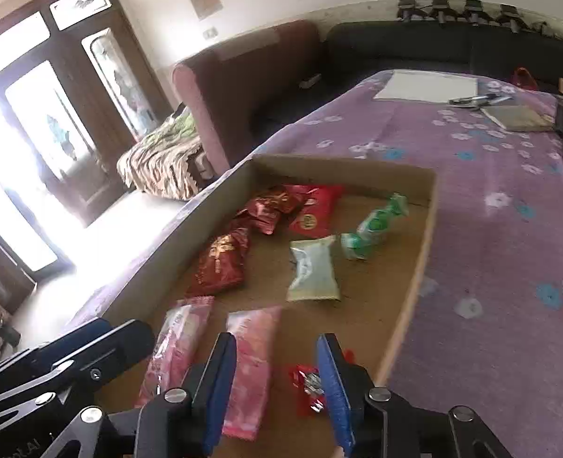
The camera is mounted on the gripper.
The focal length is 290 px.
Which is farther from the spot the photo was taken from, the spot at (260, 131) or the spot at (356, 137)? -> The spot at (260, 131) is deeper.
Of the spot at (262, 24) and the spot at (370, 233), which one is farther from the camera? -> Farther: the spot at (262, 24)
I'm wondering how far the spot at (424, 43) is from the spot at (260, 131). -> Roughly 0.969 metres.
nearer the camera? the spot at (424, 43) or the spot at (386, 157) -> It's the spot at (386, 157).
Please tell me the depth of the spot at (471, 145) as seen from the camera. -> Close to 0.296 metres.
